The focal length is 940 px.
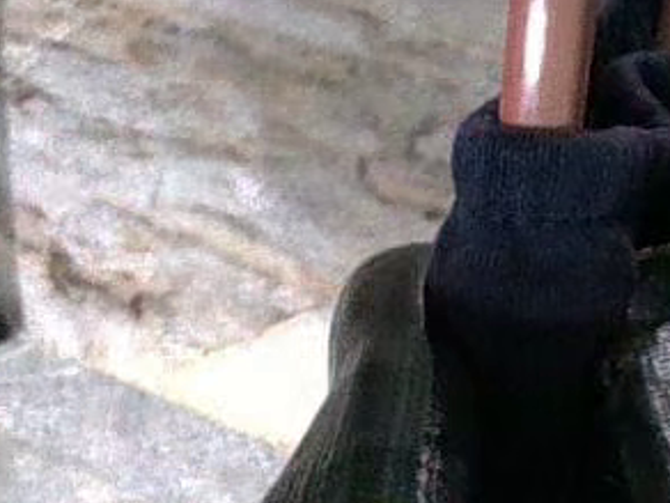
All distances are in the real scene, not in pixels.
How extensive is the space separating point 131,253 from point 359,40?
23.5 cm

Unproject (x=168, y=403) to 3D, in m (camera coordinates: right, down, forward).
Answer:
(-0.122, 0.112, 0.704)

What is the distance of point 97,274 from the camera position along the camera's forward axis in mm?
721

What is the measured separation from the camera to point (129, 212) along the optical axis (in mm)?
718

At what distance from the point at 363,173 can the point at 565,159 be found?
2.023ft

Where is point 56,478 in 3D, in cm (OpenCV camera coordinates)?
(-20.7, 17.1, 72.0)

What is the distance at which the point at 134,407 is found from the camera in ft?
2.33

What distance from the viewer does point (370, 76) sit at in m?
0.69

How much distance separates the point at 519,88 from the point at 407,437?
2.8 cm

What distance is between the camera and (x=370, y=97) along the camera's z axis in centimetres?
69.3

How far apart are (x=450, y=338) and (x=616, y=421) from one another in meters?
0.01

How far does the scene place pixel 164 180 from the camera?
0.71 metres

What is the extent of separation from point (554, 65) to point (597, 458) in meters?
0.03

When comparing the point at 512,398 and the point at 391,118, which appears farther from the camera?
the point at 391,118

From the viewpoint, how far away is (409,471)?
0.06 metres

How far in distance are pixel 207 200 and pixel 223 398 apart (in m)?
0.15

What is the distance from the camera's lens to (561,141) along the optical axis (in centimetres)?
6.9

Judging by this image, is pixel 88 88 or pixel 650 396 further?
pixel 88 88

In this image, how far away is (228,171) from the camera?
704mm

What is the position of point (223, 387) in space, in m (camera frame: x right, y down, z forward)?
(-0.081, 0.100, 0.695)

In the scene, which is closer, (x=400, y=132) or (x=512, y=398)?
(x=512, y=398)
